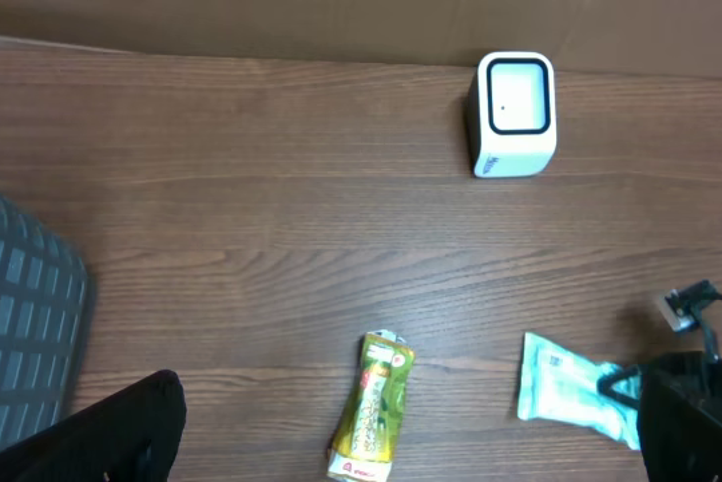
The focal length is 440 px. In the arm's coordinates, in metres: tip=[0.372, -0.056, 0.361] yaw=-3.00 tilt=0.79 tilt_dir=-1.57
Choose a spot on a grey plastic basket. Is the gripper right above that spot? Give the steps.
Grey plastic basket: pixel (35, 292)
Spot straight below the gripper: (354, 390)
Gap right in the picture ≈ -0.252 m
Gap up in the picture ≈ 0.069 m
Picture right, in the arm's axes = (cos(yaw), sin(yaw)) = (cos(-3.00), sin(-3.00)) = (-0.990, -0.141)
Picture up, in the arm's axes = (-sin(yaw), cos(yaw)) = (0.141, -0.990)
Move = gap right × picture right + gap up × picture up = -0.252 × (-0.990, -0.141) + 0.069 × (0.141, -0.990) = (0.259, -0.033) m
New position = tip + move = (0.372, -0.056) + (0.259, -0.033) = (0.631, -0.089) m
Distance to move = √(0.259² + (-0.033)²) = 0.261 m
Lined up (within 0.02 m)? 0.261 ≥ 0.02, so no
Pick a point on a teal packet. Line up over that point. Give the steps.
Teal packet: pixel (558, 394)
Spot straight below the gripper: (354, 390)
Gap right in the picture ≈ 0.208 m
Gap up in the picture ≈ -0.003 m
Picture right, in the arm's axes = (cos(yaw), sin(yaw)) = (cos(-3.00), sin(-3.00)) = (-0.990, -0.141)
Picture up, in the arm's axes = (-sin(yaw), cos(yaw)) = (0.141, -0.990)
Move = gap right × picture right + gap up × picture up = 0.208 × (-0.990, -0.141) + (-0.003) × (0.141, -0.990) = (-0.206, -0.026) m
New position = tip + move = (0.372, -0.056) + (-0.206, -0.026) = (0.166, -0.082) m
Distance to move = √((-0.206)² + (-0.026)²) = 0.208 m
Lined up already (within 0.02 m)? 0.208 ≥ 0.02, so no
